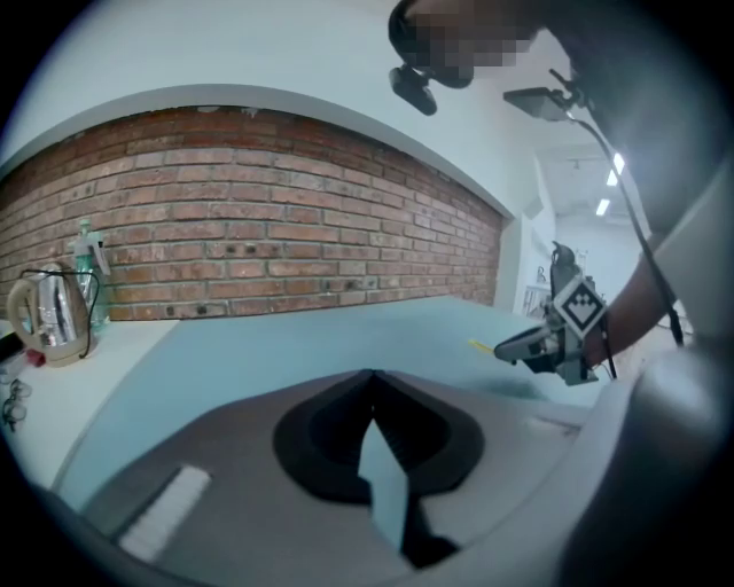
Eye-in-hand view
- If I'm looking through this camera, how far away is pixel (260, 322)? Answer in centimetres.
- around 44.6 cm
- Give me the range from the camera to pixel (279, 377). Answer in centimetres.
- around 25.1 cm
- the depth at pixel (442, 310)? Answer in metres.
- around 0.682 m
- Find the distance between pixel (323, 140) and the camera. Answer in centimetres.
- around 48.0 cm
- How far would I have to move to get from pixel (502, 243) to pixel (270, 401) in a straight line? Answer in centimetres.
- around 192.9 cm
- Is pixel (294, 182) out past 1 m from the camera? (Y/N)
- N
